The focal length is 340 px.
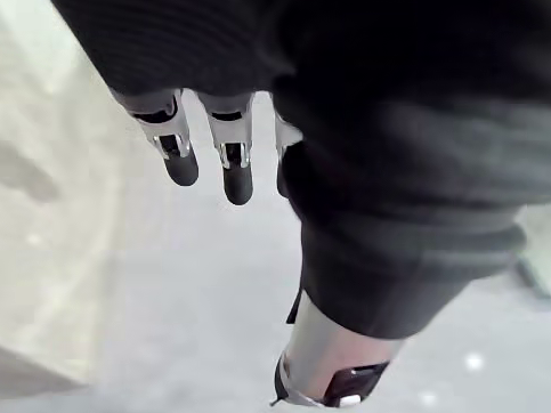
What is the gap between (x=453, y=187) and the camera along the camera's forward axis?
0.204 feet

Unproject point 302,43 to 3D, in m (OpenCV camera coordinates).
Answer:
(0.005, -0.027, 0.062)

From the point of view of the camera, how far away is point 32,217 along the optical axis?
0.182 metres

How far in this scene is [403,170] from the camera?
0.062m

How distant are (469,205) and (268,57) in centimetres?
4.7

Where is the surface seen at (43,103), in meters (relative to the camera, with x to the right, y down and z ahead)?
(-0.130, -0.057, 0.205)

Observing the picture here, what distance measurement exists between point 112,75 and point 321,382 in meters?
0.105

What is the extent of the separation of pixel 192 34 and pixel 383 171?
0.046 metres

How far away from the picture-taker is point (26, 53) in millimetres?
194

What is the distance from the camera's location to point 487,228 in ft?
0.224

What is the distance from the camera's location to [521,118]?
0.181 feet

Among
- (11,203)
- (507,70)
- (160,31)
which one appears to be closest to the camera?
(507,70)

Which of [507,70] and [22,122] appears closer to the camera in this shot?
[507,70]

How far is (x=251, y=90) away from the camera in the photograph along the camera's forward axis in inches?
3.44

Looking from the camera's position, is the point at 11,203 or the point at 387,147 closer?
the point at 387,147

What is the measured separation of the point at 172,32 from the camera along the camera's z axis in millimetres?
74

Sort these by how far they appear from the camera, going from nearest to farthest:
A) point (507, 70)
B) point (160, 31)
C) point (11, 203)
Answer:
point (507, 70) → point (160, 31) → point (11, 203)

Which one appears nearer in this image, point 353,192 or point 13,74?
point 353,192

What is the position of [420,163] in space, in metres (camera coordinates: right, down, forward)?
(0.025, -0.007, 0.061)

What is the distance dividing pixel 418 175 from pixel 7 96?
202mm

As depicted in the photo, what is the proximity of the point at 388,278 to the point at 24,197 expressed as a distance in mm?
185

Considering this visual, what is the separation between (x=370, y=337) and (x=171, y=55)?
8.3 cm

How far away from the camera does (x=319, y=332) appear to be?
9.6 cm
